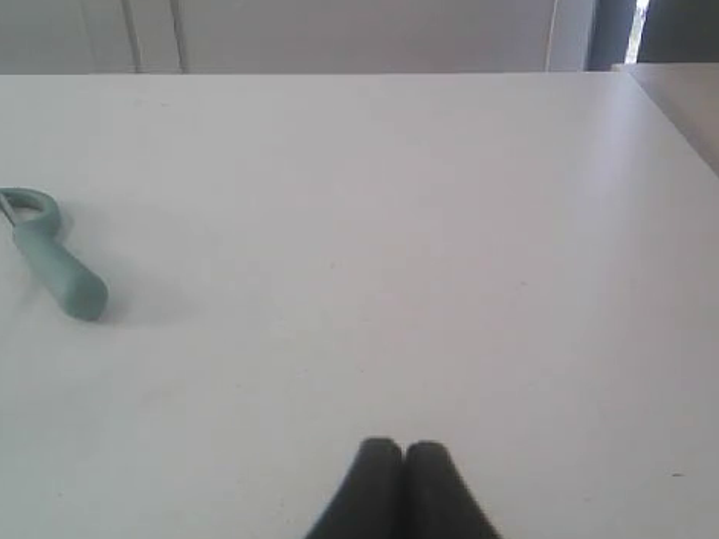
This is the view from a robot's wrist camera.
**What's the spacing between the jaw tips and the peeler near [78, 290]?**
32.6 cm

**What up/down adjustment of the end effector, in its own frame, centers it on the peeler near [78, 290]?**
down 6.3 cm

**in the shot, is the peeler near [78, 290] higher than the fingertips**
yes

